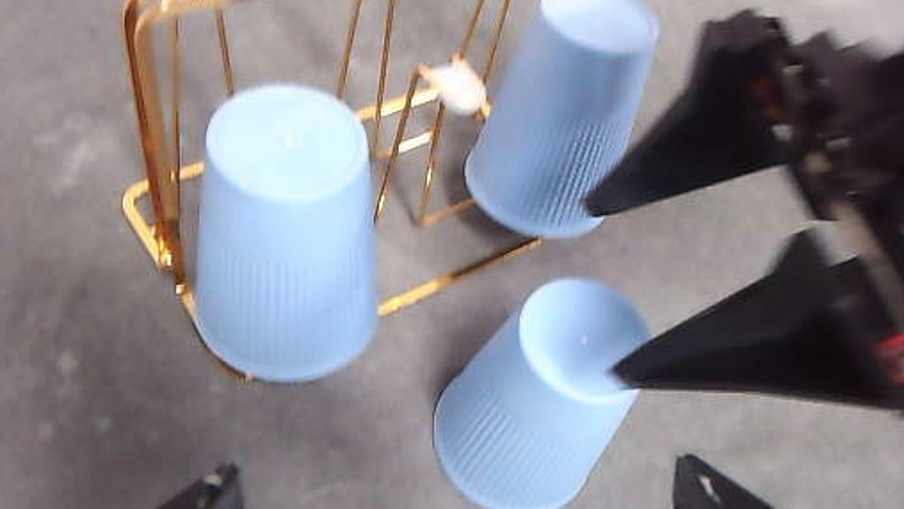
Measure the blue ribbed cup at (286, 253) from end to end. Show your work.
Real span: about 12.3 cm
Opposite edges: (286, 86), (286, 379)
Span in pixels = 379 - 86 = 293 px
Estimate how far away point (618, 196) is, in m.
0.314
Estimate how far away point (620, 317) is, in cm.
32.1
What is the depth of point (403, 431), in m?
0.399
